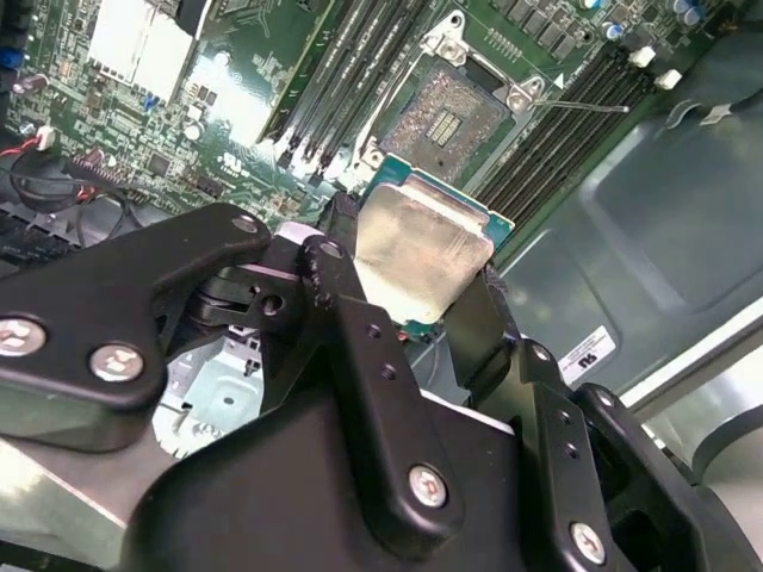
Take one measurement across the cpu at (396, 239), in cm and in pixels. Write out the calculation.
True span ≈ 4.1 cm
Edges: (357, 217), (470, 281)
Span in pixels = √((470 - 357)² + (281 - 217)²) = 130 px
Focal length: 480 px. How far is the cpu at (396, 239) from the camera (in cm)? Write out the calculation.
Distance from the camera = focal length · true span / span in pixels = 480 · 4.1 / 130 = 15.1 cm
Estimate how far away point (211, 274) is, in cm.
9.1
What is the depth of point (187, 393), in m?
0.285
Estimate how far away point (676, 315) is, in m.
0.191
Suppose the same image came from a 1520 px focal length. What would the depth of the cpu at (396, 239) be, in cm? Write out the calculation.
Distance from the camera = focal length · true span / span in pixels = 1520 · 4.1 / 130 = 47.9 cm
